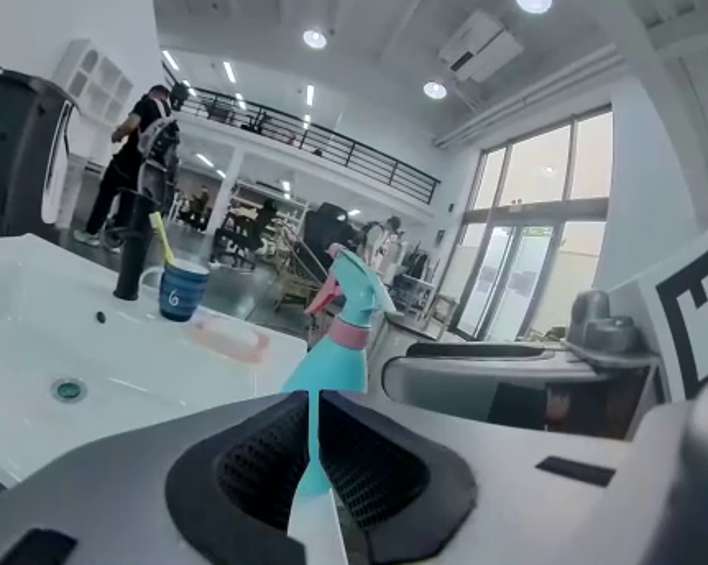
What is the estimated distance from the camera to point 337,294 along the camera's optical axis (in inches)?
8.12

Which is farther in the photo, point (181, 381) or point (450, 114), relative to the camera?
point (450, 114)

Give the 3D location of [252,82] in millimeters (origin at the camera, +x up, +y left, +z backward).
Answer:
(4699, 2213, -4452)

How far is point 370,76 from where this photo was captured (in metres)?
4.445

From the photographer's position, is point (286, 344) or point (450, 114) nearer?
point (286, 344)

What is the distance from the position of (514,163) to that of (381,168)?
114.53 inches

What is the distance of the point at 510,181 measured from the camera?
453.0cm

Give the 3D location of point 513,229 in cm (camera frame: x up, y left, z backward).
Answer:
(94.1, -296.0, -425.7)

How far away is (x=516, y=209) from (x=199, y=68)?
7.541 m

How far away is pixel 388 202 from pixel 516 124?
10.705 ft

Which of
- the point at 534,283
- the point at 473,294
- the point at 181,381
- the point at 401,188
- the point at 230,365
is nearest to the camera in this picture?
the point at 181,381

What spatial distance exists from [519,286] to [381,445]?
472.1 centimetres

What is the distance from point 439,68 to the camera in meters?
3.996

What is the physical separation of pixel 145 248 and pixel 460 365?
0.448 metres

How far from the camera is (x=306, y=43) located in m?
3.826

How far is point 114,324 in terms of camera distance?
25.7 cm

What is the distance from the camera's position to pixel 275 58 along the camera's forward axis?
13.226 ft

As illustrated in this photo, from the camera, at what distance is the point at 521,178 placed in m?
4.272

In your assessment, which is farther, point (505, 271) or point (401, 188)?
point (401, 188)

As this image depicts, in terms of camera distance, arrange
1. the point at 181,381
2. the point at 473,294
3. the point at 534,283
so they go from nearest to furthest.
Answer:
the point at 181,381, the point at 534,283, the point at 473,294

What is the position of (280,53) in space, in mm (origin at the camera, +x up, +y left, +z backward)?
(4942, 1389, -3943)

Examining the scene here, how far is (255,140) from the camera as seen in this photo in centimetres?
461.8

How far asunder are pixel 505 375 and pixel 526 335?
14.012 ft
